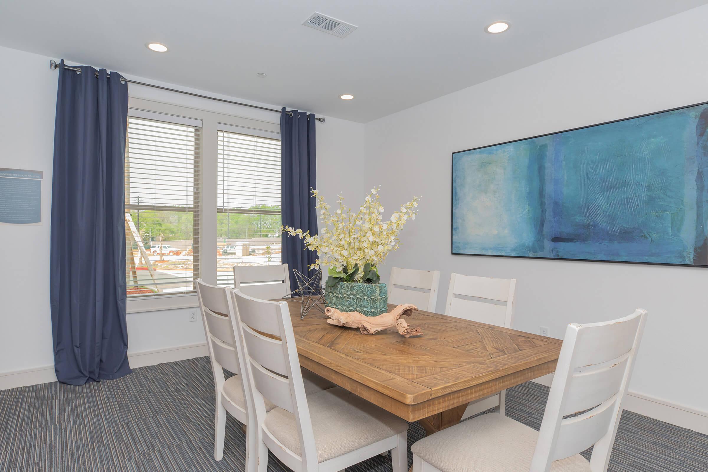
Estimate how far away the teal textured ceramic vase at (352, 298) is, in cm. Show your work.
Edges: (324, 297), (387, 300)
True size ≈ 31.2 cm
Size in the image = √((387 − 324)² + (300 − 297)²) = 63 px
Focal length ≈ 410 px
Distance from the camera = focal length × true size / size in the image = 410 × 31.2 / 63 = 203.0 cm
